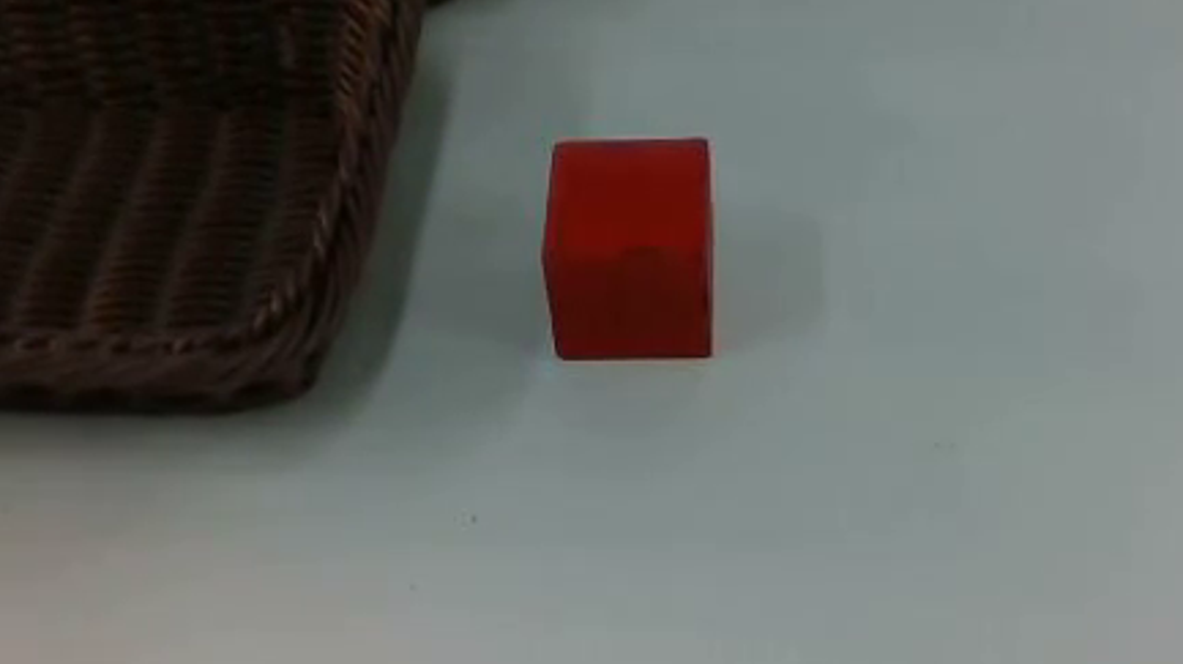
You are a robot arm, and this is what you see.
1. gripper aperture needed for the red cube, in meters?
0.049 m
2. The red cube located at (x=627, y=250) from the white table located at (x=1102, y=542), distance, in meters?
0.159 m
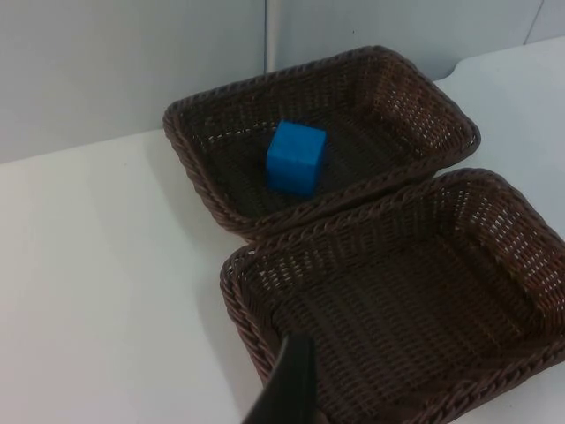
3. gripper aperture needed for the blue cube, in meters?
0.053 m
